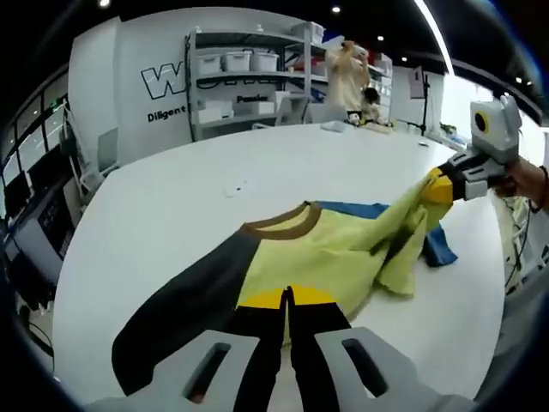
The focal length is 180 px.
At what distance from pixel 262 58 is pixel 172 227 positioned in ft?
7.16

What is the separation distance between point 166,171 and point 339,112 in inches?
51.44

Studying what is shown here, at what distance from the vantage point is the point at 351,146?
0.68 metres

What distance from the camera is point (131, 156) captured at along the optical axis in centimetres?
169.1

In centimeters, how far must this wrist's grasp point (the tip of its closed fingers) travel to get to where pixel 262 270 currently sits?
8.9

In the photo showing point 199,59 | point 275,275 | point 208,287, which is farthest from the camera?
point 199,59

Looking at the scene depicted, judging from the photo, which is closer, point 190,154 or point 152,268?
point 152,268

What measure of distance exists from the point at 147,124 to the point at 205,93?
85.8cm

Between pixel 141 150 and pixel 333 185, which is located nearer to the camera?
pixel 333 185

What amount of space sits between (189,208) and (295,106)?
7.082 feet

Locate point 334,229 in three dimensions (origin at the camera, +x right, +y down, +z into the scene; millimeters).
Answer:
(85, 36, 264)

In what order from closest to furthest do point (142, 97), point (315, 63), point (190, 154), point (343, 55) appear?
point (190, 154) < point (343, 55) < point (142, 97) < point (315, 63)

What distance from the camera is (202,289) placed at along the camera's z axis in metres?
0.17

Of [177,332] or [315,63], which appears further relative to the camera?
[315,63]

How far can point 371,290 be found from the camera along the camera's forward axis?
17.9 centimetres

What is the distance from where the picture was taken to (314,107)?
1.17m

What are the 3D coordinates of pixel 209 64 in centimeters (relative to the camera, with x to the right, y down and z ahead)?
(-72.7, -148.8, 139.0)

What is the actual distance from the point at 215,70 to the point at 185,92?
2.066 feet

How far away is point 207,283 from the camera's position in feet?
0.60

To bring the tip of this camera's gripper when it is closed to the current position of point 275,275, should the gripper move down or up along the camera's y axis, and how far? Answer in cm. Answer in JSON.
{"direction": "down", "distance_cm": 3.0}

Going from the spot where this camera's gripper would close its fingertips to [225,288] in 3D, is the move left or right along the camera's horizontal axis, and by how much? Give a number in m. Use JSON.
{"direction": "left", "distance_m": 0.057}

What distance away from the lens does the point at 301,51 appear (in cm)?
216.1

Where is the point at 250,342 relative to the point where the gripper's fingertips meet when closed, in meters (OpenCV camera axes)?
(-0.008, 0.002, -0.069)

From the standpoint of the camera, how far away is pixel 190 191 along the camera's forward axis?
381 mm

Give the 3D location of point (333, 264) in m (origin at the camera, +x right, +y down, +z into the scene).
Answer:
(0.063, 0.068, 0.196)

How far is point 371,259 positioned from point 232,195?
0.28 m

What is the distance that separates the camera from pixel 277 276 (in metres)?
0.20
